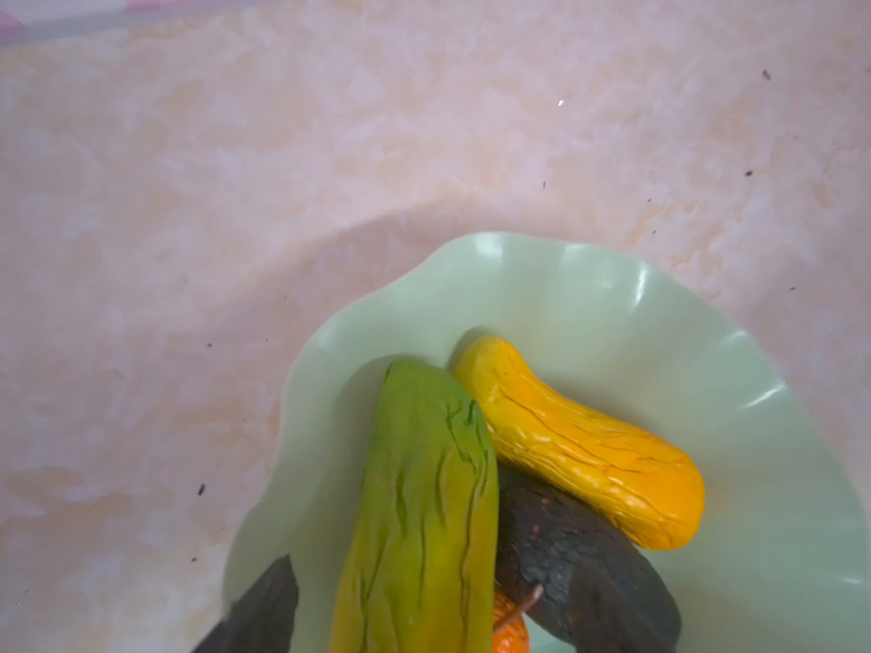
For the fingers to point right at the small orange located at (509, 642), the wrist-cam view says move down.
The axial distance from the jaws to the small orange located at (509, 642) is 0.02 meters.
The axial distance from the jaws to the dark brown-black oval fruit located at (553, 531) is 0.04 meters.
Relative to where the gripper currently aims, the shallow mint-green scalloped fruit bowl located at (631, 346) lies 0.09 meters right and 0.01 meters up.
To line the gripper up with the small orange located at (509, 642), it needs to move 0.03 meters right.
